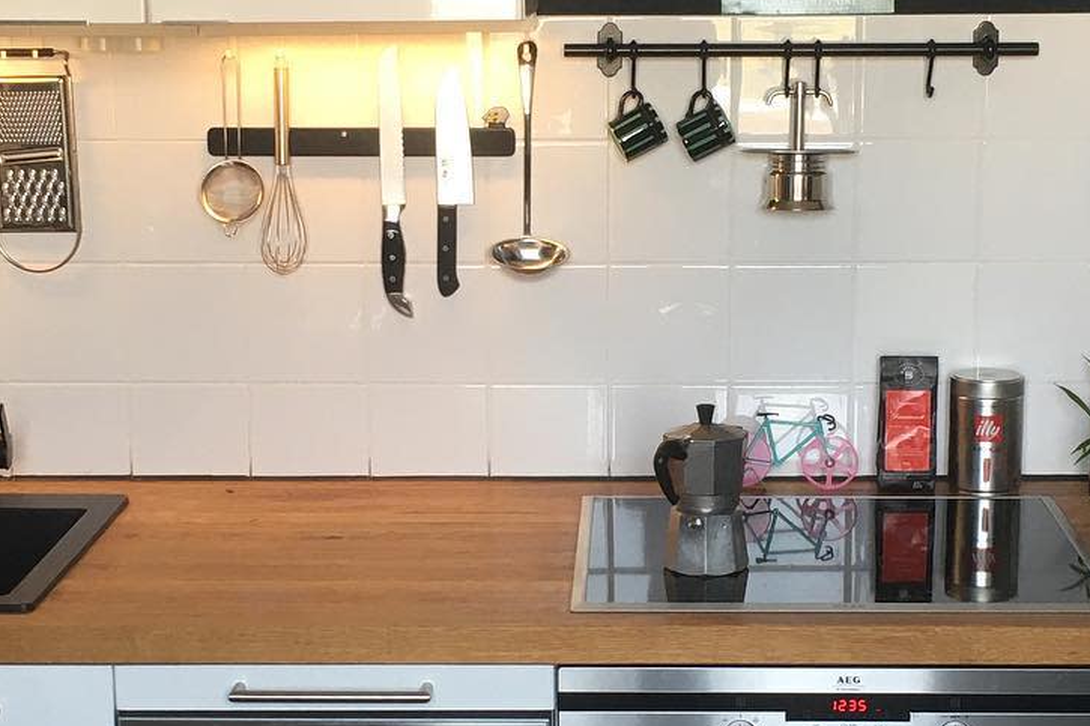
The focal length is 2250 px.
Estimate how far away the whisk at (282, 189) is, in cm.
313.9
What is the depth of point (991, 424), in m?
3.051
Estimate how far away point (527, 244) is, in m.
3.125
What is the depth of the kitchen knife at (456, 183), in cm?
301.4
